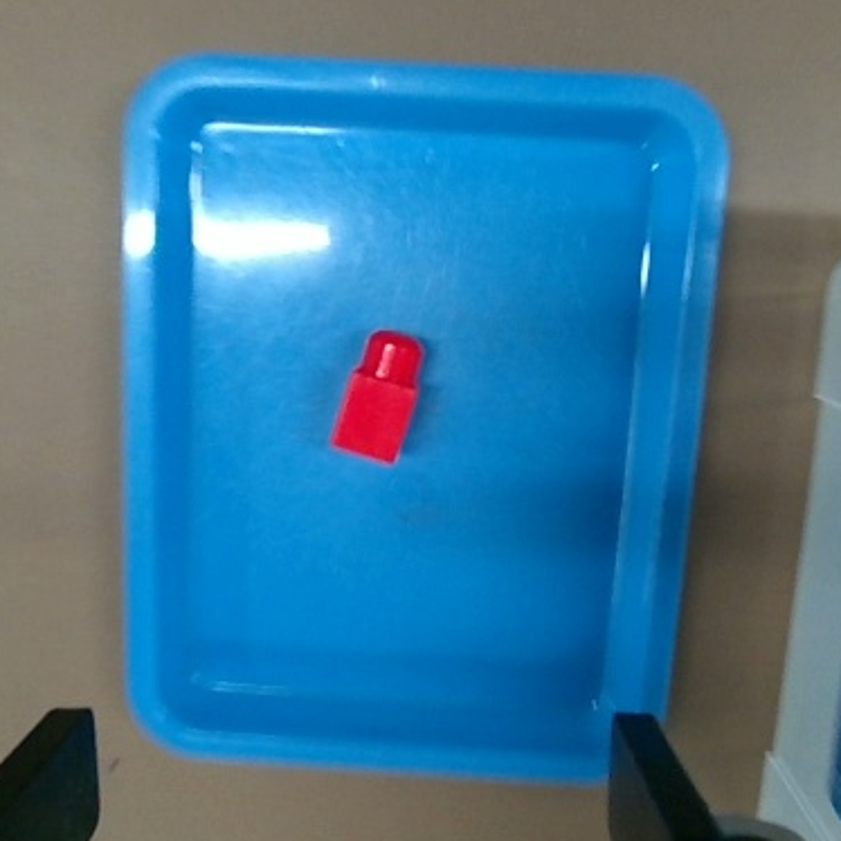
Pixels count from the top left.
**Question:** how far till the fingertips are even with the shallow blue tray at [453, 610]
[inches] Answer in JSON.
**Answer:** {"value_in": 10.8}

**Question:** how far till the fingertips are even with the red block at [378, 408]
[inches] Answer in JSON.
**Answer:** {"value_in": 9.2}

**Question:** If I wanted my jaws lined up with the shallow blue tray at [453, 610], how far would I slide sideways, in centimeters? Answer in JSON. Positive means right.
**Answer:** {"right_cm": 3.3}

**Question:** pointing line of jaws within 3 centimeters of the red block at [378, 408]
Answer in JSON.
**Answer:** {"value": false}

